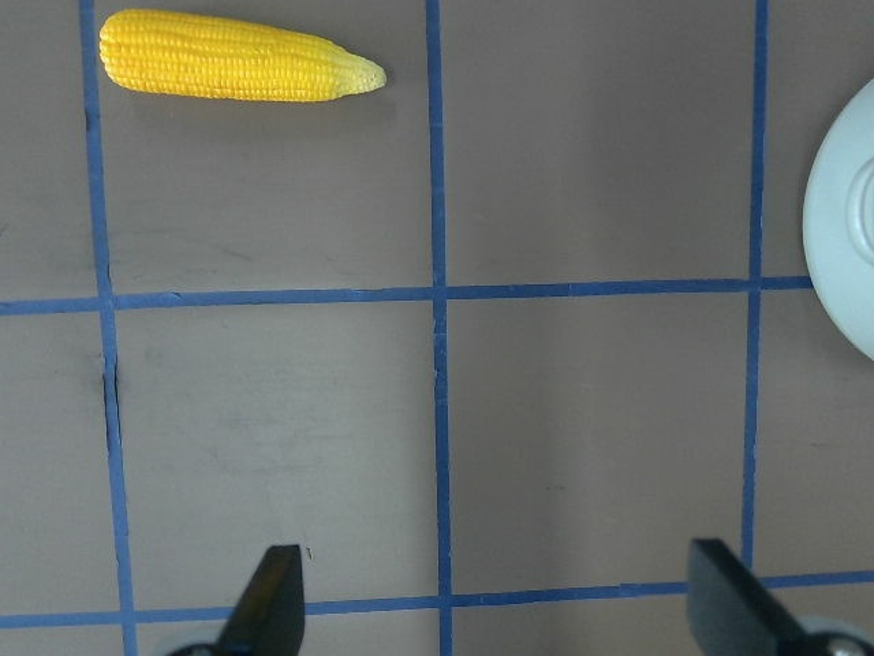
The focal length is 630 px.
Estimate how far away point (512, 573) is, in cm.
48.8
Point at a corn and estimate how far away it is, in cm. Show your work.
Pixel: (234, 75)
Edges: (98, 46), (385, 73)
Apparent size = √((385 - 98)² + (73 - 46)²) = 288 px
True size ≈ 18.2 cm
Distance = focal length × true size / apparent size = 630 × 18.2 / 288 = 39.8 cm
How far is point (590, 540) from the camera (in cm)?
48.9
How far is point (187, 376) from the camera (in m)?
0.46
